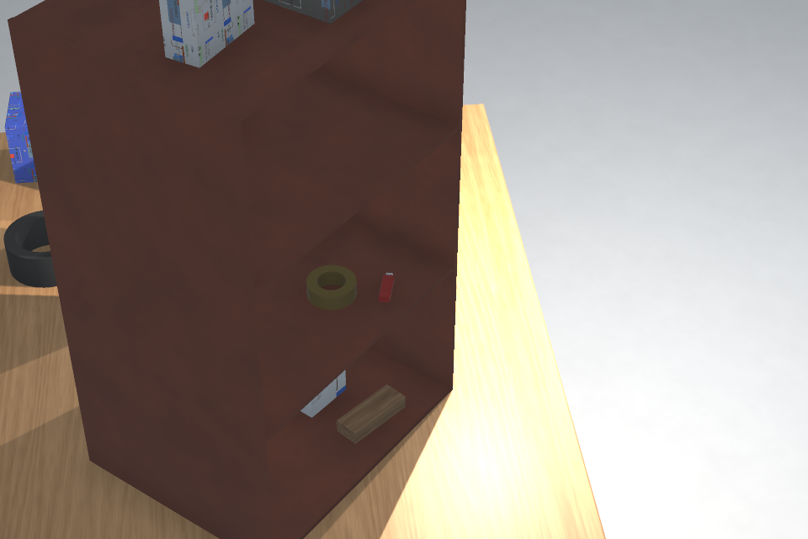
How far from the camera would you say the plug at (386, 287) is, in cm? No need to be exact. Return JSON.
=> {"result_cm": 165}
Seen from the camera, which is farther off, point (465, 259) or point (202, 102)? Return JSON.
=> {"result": "point (465, 259)"}
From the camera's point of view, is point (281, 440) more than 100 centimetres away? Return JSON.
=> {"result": true}
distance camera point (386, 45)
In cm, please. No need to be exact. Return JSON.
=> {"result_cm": 157}
